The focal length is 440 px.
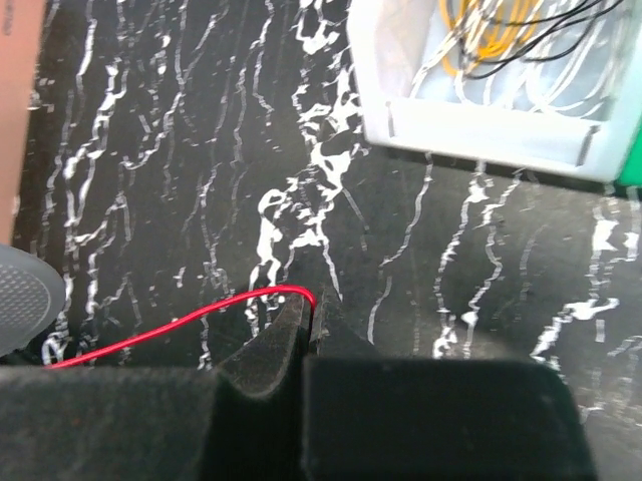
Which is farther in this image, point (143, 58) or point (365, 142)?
point (143, 58)

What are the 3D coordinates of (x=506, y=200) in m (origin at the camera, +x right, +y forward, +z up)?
(0.100, 0.231, 0.021)

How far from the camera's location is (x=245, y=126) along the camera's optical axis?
30.9 cm

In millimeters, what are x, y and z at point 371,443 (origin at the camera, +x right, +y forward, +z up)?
(4, 30, -14)

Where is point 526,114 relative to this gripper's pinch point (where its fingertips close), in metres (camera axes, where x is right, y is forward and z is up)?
(0.091, 0.036, 0.074)

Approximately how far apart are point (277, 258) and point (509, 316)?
15.0cm

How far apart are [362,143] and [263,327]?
0.140 metres

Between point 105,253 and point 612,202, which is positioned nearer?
point 612,202

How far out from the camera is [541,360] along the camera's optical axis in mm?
223

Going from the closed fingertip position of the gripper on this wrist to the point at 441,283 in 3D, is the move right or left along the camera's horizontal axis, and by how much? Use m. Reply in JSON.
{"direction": "right", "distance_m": 0.071}

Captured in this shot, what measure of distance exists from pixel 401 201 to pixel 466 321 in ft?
0.256

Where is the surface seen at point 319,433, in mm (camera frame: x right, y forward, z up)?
(0, 31, -14)

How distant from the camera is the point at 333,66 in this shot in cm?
27.8

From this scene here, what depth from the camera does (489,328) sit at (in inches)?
9.24

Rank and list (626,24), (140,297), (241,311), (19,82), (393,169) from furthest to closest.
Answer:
(19,82) > (140,297) > (241,311) > (393,169) > (626,24)

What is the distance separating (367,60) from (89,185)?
0.291 meters

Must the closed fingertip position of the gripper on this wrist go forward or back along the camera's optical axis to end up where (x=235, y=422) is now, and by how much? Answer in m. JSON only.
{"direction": "back", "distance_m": 0.106}

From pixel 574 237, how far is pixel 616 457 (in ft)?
0.364

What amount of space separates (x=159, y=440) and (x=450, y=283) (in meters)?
0.230

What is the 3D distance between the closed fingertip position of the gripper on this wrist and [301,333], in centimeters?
5.0

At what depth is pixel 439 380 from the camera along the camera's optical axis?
32 millimetres

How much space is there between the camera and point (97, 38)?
380 mm

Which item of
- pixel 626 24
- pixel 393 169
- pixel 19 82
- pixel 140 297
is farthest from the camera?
pixel 19 82

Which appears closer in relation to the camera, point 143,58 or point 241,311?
point 241,311

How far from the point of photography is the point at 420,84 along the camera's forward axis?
9.68 inches

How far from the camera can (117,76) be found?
369 millimetres

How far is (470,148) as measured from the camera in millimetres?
209
